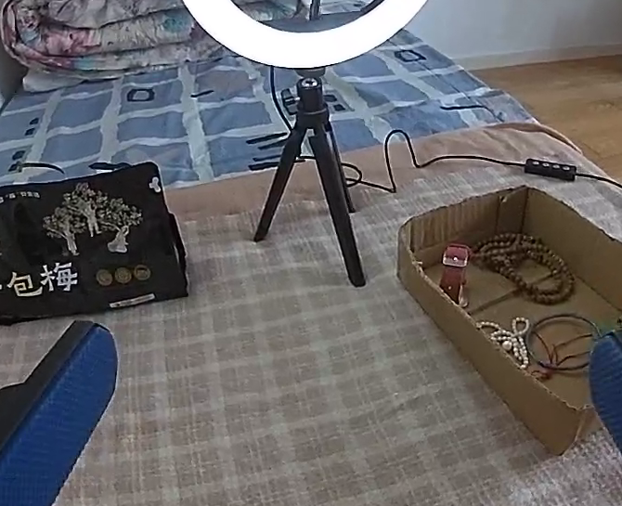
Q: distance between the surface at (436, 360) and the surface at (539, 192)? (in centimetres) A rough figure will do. Roughly 22 cm in a straight line.
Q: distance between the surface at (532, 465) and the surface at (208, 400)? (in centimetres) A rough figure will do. Roughly 26 cm in a straight line.
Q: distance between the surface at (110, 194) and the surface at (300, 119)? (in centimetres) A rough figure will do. Roughly 19 cm in a straight line.
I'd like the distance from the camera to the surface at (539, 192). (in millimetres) Around 558 mm.
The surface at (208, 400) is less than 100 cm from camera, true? Yes
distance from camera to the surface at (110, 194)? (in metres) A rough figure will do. Approximately 0.50 m.
